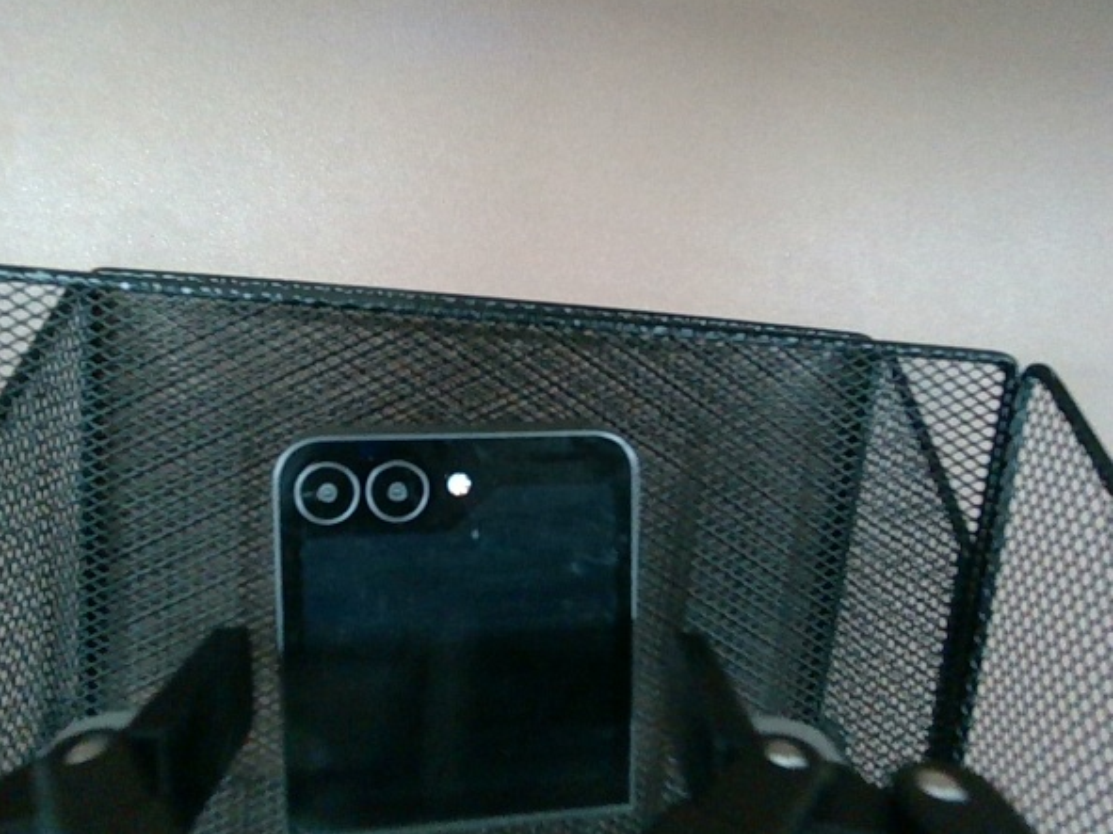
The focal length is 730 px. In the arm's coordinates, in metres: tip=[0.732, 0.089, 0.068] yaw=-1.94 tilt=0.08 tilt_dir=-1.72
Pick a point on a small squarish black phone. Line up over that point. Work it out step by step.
Small squarish black phone: pixel (456, 631)
Where the gripper would land: (467, 652)
Gap right in the image ≈ -0.002 m
Gap up in the image ≈ 0.012 m
Image right, in the arm's axes = (cos(yaw), sin(yaw)) = (cos(-1.94), sin(-1.94)) = (-0.361, -0.933)
Image up, in the arm's axes = (-sin(yaw), cos(yaw)) = (0.933, -0.361)
Move = gap right × image right + gap up × image up = -0.002 × (-0.361, -0.933) + 0.012 × (0.933, -0.361) = (0.012, -0.002) m
Target = tip + move = (0.732, 0.089) + (0.012, -0.002) = (0.744, 0.087) m
Length of the move = √(0.012² + (-0.002)²) = 0.012 m
Lined up before moving (within 0.02 m)? 0.012 < 0.02, so yes
